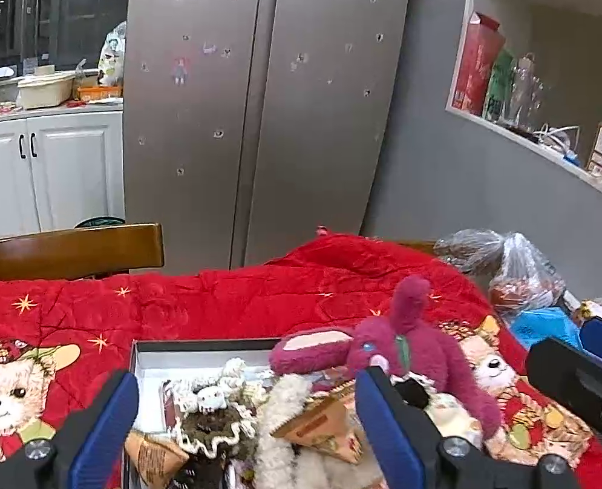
1. Say which is more distant from the camera: the shallow white tray at column 191, row 350 or the point at column 336, row 315.
A: the point at column 336, row 315
B: the shallow white tray at column 191, row 350
A
2. Which of the steel fridge at column 263, row 69 and the magenta plush rabbit at column 402, row 341 is the camera farther from?
A: the steel fridge
B: the magenta plush rabbit
A
3. Need the camera-distance difference: the point at column 232, row 128 minus the point at column 468, row 414.
A: 372 centimetres
B: 180 centimetres
C: 87 centimetres
C
4. closer one? the point at column 442, row 442 / the point at column 379, row 134
A: the point at column 442, row 442
B: the point at column 379, row 134
A
5. What's the range from the camera to the point at column 152, row 93?
A: 55 centimetres
B: 100 centimetres
C: 337 centimetres
D: 184 centimetres
B
6. What's the distance from my viewpoint to the point at column 258, row 72?
A: 107 centimetres
B: 222 centimetres
C: 52 centimetres
A
